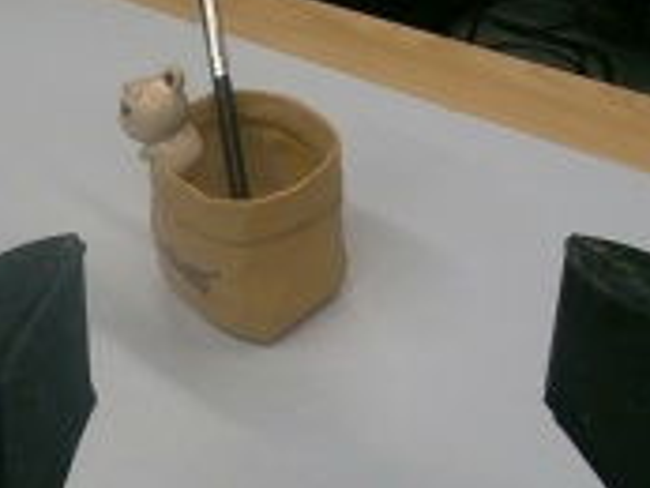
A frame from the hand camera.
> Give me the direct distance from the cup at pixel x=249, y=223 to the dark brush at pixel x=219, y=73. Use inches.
3
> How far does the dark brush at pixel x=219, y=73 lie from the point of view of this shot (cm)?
33
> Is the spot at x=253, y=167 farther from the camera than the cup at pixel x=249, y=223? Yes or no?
Yes
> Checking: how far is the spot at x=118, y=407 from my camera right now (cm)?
32
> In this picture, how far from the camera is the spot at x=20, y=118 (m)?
0.48
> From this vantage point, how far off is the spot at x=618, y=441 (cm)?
9
